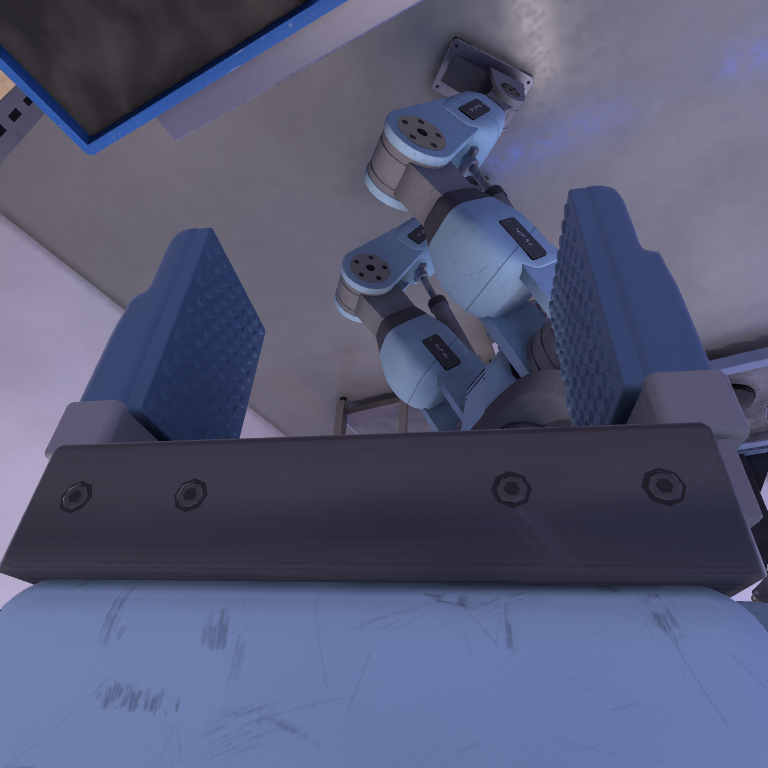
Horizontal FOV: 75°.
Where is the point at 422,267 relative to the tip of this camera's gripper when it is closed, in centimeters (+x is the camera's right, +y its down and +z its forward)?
(9.2, -25.6, 109.7)

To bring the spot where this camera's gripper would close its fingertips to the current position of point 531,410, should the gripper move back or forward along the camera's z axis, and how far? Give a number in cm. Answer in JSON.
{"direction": "forward", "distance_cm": 60.6}

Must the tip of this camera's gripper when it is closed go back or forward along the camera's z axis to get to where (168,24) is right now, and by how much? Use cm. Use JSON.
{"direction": "forward", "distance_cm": 21.8}

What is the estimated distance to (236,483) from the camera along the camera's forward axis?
6.9 cm

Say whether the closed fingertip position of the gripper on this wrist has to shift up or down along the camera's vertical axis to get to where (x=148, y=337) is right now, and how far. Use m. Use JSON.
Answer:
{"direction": "down", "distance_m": 0.020}

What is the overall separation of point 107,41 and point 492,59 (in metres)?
1.09

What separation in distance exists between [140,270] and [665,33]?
5.675ft

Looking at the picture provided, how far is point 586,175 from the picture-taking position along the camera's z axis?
1448 millimetres

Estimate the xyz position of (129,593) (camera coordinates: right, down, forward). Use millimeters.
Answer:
(-32, 26, 63)

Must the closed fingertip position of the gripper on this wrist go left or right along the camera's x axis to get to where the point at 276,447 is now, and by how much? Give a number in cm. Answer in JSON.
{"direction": "left", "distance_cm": 1.7}

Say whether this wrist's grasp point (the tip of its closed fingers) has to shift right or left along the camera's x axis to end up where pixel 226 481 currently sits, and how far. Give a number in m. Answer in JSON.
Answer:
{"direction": "left", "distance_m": 0.024}

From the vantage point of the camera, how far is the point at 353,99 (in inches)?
51.41

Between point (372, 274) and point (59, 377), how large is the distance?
49.35 inches

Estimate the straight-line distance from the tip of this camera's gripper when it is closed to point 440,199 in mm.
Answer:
751

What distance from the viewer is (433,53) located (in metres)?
1.21

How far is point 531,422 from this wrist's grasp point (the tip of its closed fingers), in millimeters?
672

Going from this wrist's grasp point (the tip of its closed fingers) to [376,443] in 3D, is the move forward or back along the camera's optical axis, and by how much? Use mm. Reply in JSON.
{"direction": "back", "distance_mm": 59}

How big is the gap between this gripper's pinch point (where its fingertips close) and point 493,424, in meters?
0.68

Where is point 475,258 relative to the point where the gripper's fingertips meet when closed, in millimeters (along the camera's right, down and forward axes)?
(137, -162, 634)

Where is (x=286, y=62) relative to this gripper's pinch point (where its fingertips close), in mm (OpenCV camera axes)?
(-78, -223, 263)
